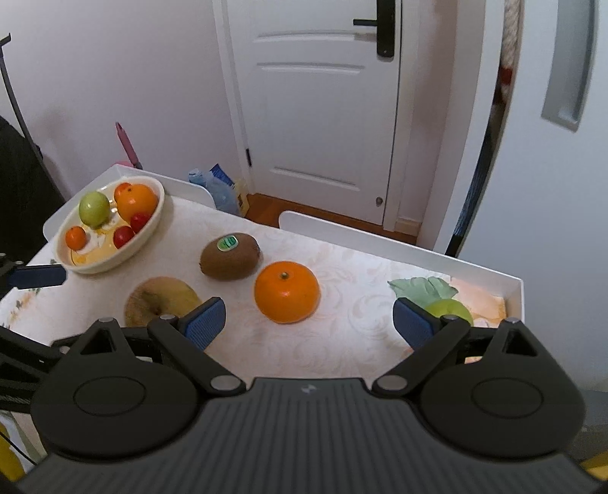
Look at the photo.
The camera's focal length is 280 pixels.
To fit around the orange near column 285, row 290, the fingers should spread 2 inches.
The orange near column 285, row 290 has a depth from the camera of 9 inches.
